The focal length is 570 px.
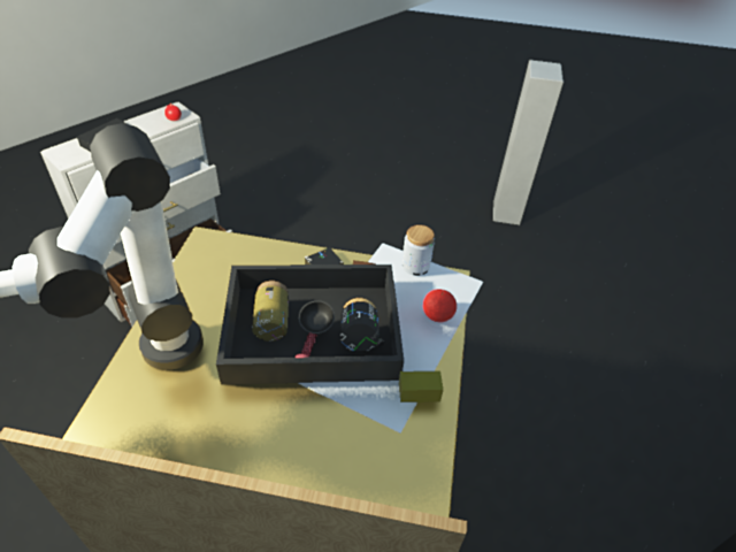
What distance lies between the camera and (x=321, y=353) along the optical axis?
1322 millimetres

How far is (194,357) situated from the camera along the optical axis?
1.291m

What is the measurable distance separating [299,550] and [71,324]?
72.44 inches

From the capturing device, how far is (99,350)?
239.4 cm

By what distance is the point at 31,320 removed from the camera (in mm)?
2490

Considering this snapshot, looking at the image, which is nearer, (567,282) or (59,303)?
(59,303)

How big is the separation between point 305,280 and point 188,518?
23.85 inches

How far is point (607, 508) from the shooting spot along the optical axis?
2014mm

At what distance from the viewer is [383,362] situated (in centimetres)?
123.1

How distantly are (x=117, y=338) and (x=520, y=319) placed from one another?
5.852 ft

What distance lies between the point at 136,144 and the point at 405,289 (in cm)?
76.5

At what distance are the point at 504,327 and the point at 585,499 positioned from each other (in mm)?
807

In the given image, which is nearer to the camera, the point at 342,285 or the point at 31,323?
the point at 342,285

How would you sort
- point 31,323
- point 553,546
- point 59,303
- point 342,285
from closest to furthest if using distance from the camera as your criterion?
point 59,303 < point 342,285 < point 553,546 < point 31,323

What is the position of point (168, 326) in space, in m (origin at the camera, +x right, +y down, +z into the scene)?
(-0.417, 0.105, 1.192)

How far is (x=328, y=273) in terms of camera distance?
1.430m

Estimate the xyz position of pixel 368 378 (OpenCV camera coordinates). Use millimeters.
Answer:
(1, 229, 1270)

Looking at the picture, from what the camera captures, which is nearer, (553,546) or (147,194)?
(147,194)

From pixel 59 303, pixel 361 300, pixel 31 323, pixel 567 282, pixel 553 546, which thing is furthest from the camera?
pixel 567 282

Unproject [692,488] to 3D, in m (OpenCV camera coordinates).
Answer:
(1.187, 0.775, 2.084)

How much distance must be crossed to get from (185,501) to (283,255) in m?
0.709

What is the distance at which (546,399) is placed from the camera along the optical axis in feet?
7.625

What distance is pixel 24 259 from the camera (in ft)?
3.051
